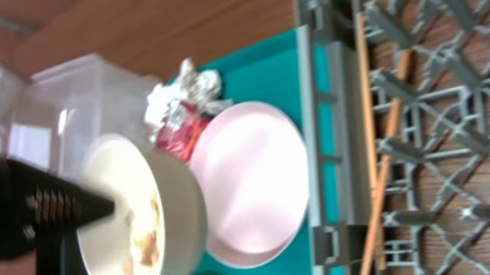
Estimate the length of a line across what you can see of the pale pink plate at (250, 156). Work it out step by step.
Actual span ≈ 18.4 cm
Edges: (237, 104), (268, 260)
Apparent span = √((268 - 237)² + (260 - 104)²) = 159 px
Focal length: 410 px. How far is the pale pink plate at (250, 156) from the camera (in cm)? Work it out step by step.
Depth = focal length × actual span / apparent span = 410 × 18.4 / 159 = 47.4 cm
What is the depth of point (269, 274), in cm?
45.9
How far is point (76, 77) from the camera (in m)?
0.593
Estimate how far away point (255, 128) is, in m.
0.478
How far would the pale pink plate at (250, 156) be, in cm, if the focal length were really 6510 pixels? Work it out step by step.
Depth = focal length × actual span / apparent span = 6510 × 18.4 / 159 = 753.4 cm
